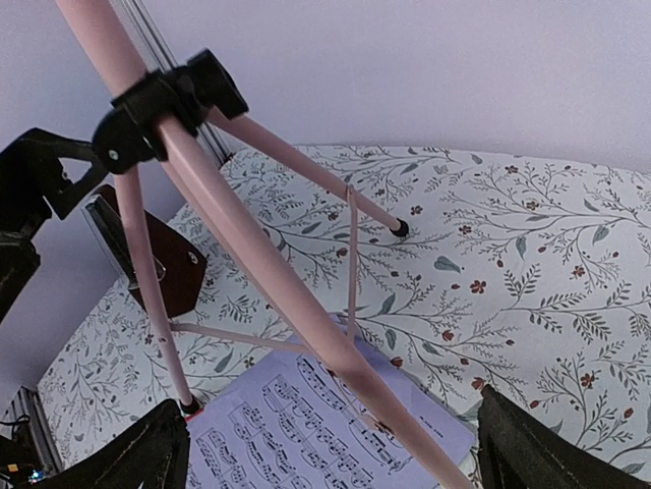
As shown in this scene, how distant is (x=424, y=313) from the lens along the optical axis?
1.067 feet

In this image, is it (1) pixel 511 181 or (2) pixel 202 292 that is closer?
(1) pixel 511 181

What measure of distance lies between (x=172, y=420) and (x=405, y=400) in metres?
0.231

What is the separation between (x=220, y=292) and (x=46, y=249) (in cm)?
42.1

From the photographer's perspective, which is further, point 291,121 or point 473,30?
point 291,121

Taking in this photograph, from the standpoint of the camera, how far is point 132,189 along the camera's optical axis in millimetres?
151

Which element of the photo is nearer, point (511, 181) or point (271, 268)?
point (271, 268)

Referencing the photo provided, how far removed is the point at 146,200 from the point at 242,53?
1.262 ft

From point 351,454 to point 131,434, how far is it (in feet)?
0.775

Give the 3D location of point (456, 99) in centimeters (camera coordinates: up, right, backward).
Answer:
(20.0, 18.1, -43.5)

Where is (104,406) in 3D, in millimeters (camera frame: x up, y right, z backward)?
(-231, -315, -382)

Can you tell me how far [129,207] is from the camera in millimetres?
156

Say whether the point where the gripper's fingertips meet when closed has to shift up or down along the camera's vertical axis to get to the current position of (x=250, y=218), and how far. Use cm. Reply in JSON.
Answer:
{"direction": "up", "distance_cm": 6.1}

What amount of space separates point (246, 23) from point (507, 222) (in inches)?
20.27

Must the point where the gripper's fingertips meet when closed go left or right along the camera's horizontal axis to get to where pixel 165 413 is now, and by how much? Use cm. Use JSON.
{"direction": "left", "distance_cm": 4.8}

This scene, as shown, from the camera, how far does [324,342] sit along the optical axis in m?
0.128

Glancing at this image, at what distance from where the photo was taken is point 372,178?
509mm

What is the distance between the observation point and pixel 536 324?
0.268 m

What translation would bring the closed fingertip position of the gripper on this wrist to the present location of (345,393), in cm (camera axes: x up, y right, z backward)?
(-8.5, 1.5, -20.3)

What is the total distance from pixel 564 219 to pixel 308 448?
35.5cm

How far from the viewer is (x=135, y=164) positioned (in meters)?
0.135

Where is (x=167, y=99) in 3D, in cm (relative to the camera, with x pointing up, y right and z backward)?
(5.3, -5.9, -11.2)

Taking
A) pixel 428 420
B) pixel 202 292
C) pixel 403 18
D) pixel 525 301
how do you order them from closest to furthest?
pixel 428 420 → pixel 525 301 → pixel 403 18 → pixel 202 292

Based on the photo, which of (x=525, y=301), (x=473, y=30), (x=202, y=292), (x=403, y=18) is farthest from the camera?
(x=202, y=292)

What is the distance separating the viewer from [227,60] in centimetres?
59.4

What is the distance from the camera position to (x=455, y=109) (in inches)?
17.68

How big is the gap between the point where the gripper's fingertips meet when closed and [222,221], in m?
0.075
